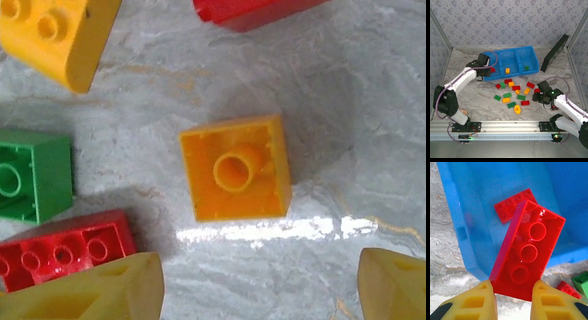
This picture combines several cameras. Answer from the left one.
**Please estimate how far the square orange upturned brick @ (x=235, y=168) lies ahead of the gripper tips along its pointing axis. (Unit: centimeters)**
Approximately 3.6 cm.

